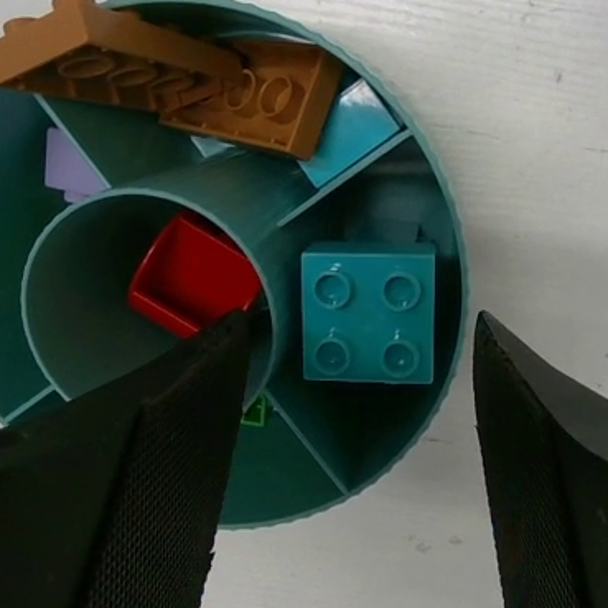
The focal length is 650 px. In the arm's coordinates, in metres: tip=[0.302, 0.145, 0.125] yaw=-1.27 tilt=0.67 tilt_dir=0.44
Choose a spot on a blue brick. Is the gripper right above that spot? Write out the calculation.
Blue brick: at (369, 295)
Going straight down, the gripper lands at: (360, 321)
Gap right in the picture ≈ 0.002 m
Gap up in the picture ≈ 0.007 m
Picture right, in the arm's axes = (cos(yaw), sin(yaw)) = (cos(-1.27), sin(-1.27)) = (0.296, -0.955)
Picture up, in the arm's axes = (-sin(yaw), cos(yaw)) = (0.955, 0.296)
Move = gap right × picture right + gap up × picture up = 0.002 × (0.296, -0.955) + 0.007 × (0.955, 0.296) = (0.007, 0.000) m
Target = tip + move = (0.302, 0.145) + (0.007, 0.000) = (0.309, 0.145) m
Distance to move = √(0.007² + 0.000²) = 0.007 m
Lined up (within 0.02 m)? 0.007 < 0.02, so yes
